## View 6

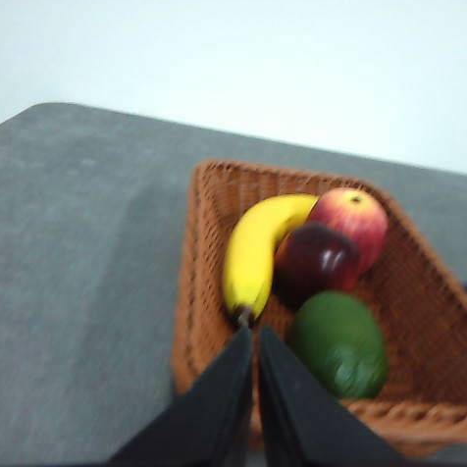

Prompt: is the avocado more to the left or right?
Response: right

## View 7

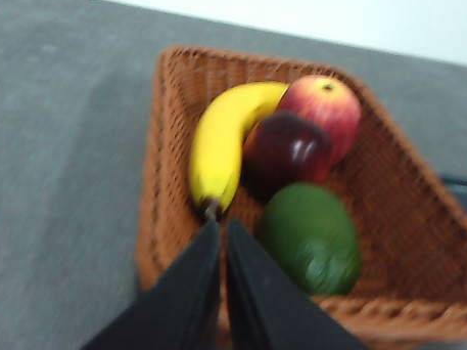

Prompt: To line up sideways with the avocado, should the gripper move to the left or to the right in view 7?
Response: right

